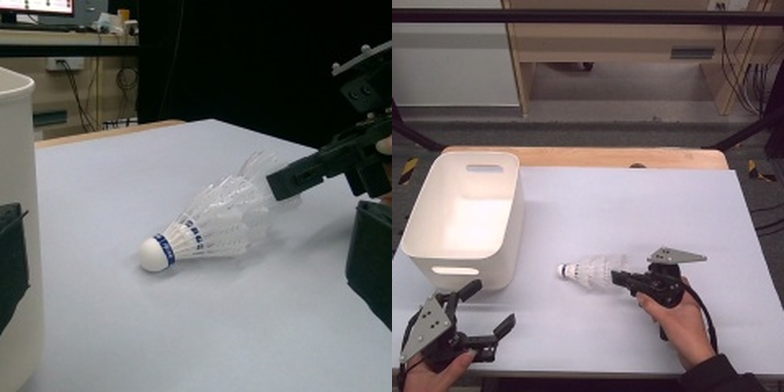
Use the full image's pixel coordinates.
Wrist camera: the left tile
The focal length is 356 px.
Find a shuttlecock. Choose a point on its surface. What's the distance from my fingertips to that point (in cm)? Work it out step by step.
Where the fingertips would meet: pixel (179, 218), depth ≈ 11.4 cm
Shuttlecock: pixel (214, 224), depth ≈ 27.2 cm
Ahead = object depth - fingertip depth = 27.2 - 11.4 = 15.8 cm
Right of the fingertips ≈ 4.1 cm
Down from the fingertips ≈ 1.5 cm
Straight-line distance = sqrt(ahead^2 + right^2 + down^2) = sqrt(15.8^2 + 4.1^2 + 1.5^2) = 16.4 cm
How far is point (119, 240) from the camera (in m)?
0.310
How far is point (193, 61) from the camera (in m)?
1.555
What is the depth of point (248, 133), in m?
0.656
